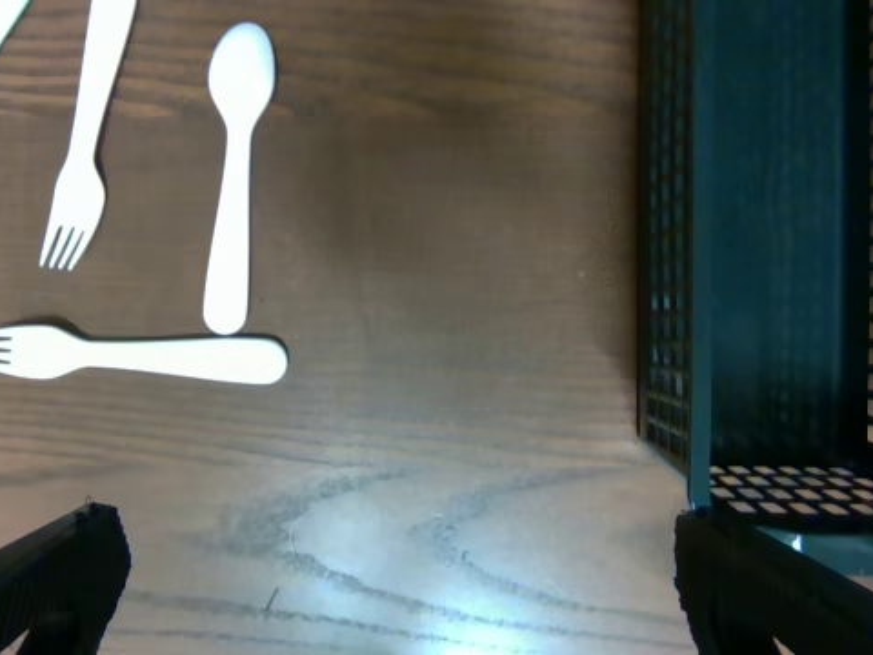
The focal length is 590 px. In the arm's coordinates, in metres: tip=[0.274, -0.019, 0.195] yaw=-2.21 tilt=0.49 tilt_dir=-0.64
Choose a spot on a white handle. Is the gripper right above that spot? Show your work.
White handle: pixel (244, 361)
Where the gripper would land: (388, 409)
Offset right in the image ≈ -0.074 m
Offset up in the image ≈ 0.024 m
Image right, in the arm's axes = (cos(yaw), sin(yaw)) = (cos(-2.21), sin(-2.21)) = (-0.597, -0.803)
Image up, in the arm's axes = (-sin(yaw), cos(yaw)) = (0.803, -0.597)
Move = offset right × image right + offset up × image up = -0.074 × (-0.597, -0.803) + 0.024 × (0.803, -0.597) = (0.063, 0.045) m
Target = tip + move = (0.274, -0.019) + (0.063, 0.045) = (0.337, 0.026) m
Distance to move = √(0.063² + 0.045²) = 0.077 m
Lined up (within 0.02 m)? 0.077 ≥ 0.02, so no
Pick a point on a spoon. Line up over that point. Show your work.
Spoon: pixel (244, 53)
Where the gripper would land: (388, 409)
Offset right in the image ≈ -0.076 m
Offset up in the image ≈ 0.181 m
Image right, in the arm's axes = (cos(yaw), sin(yaw)) = (cos(-2.21), sin(-2.21)) = (-0.597, -0.803)
Image up, in the arm's axes = (-sin(yaw), cos(yaw)) = (0.803, -0.597)
Move = offset right × image right + offset up × image up = -0.076 × (-0.597, -0.803) + 0.181 × (0.803, -0.597) = (0.191, -0.047) m
Target = tip + move = (0.274, -0.019) + (0.191, -0.047) = (0.465, -0.066) m
Distance to move = √(0.191² + (-0.047)²) = 0.197 m
Lined up before moving (within 0.02 m)? 0.197 ≥ 0.02, so no
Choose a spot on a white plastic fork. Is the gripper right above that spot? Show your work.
White plastic fork: pixel (26, 352)
Where the gripper would land: (388, 409)
Offset right in the image ≈ -0.187 m
Offset up in the image ≈ 0.027 m
Image right, in the arm's axes = (cos(yaw), sin(yaw)) = (cos(-2.21), sin(-2.21)) = (-0.597, -0.803)
Image up, in the arm's axes = (-sin(yaw), cos(yaw)) = (0.803, -0.597)
Move = offset right × image right + offset up × image up = -0.187 × (-0.597, -0.803) + 0.027 × (0.803, -0.597) = (0.133, 0.134) m
Target = tip + move = (0.274, -0.019) + (0.133, 0.134) = (0.407, 0.115) m
Distance to move = √(0.133² + 0.134²) = 0.189 m
Lined up (within 0.02 m)? 0.189 ≥ 0.02, so no
